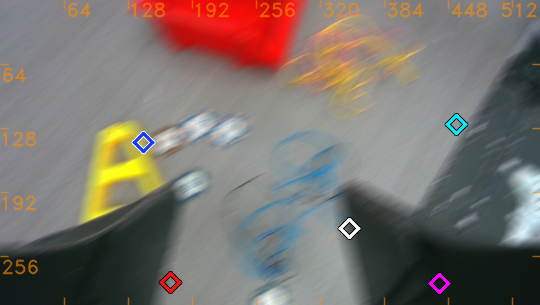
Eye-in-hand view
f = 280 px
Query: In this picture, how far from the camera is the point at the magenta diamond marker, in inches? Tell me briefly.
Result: It's roughly 2.6 in from the lens.
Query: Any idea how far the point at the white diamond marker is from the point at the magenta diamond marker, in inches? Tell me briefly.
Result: About 2.7 in apart.
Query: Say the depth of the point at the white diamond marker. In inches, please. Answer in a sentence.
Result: The point at the white diamond marker sits about 5.3 in away.
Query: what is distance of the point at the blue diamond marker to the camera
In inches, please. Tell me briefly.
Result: Roughly 14.2 in from the viewpoint.
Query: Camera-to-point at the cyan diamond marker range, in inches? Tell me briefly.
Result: Its depth is about 14.7 in.
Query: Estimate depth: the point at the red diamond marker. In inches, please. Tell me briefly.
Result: Looks like 13.0 in.
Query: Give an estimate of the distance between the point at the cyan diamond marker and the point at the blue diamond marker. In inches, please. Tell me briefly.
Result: Somewhere around 16.7 in.
